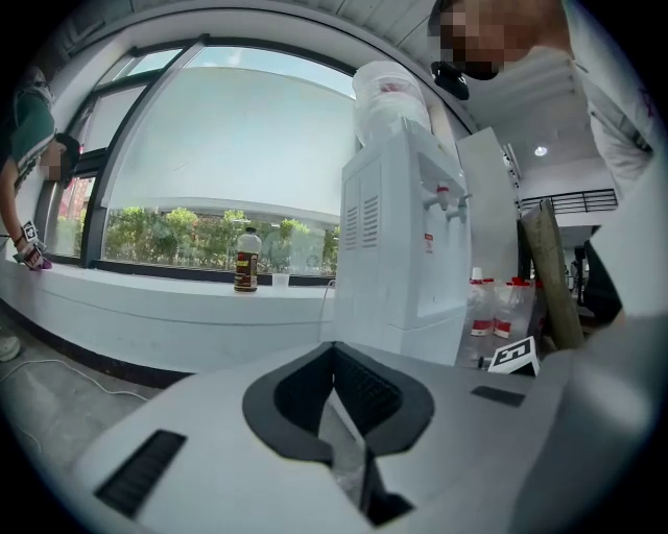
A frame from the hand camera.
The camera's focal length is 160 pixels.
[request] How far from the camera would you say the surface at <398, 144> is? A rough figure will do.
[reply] Approximately 27 cm.
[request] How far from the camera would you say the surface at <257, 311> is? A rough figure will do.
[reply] Approximately 48 cm.
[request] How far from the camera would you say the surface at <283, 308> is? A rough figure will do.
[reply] Approximately 52 cm.
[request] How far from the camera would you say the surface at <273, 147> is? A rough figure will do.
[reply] Approximately 80 cm.
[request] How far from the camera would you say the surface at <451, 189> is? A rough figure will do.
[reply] Approximately 34 cm.
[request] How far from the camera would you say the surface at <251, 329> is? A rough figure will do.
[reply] Approximately 47 cm.
